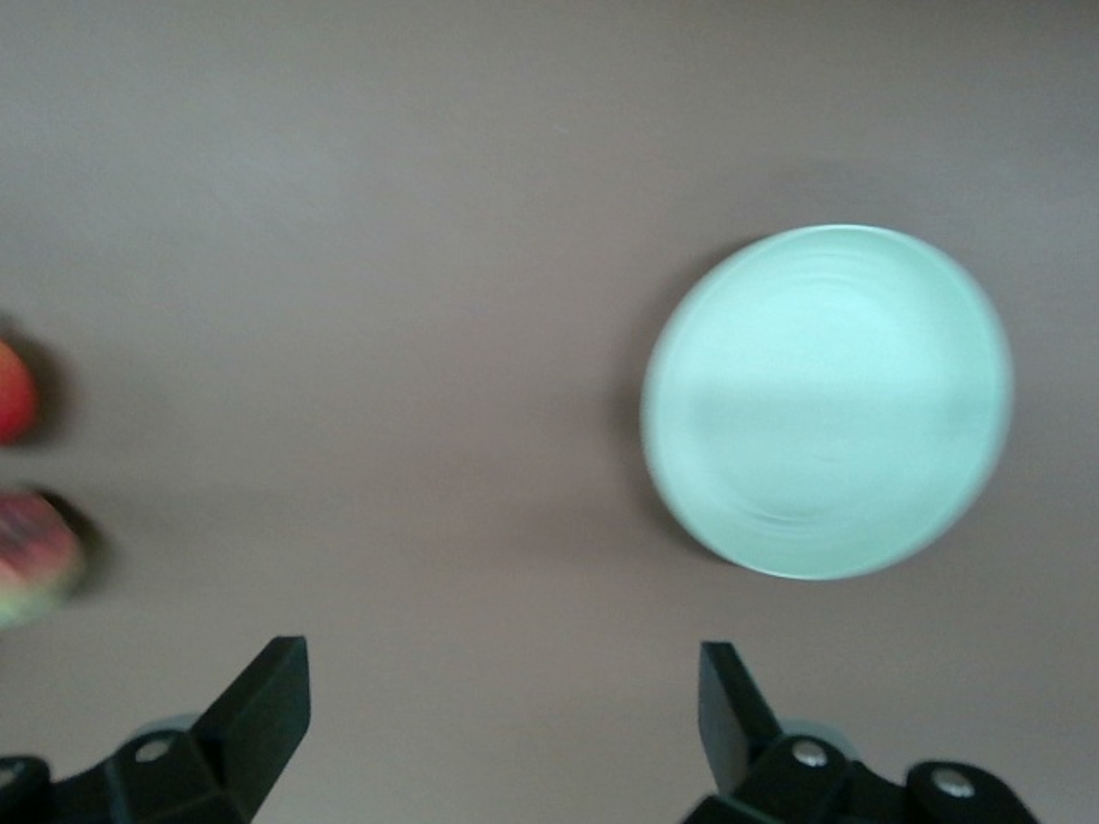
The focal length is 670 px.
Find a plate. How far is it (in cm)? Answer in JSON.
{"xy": [826, 399], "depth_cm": 43.1}
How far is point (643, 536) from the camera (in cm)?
45.1
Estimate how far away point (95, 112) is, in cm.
39.4
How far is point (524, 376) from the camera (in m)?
0.430
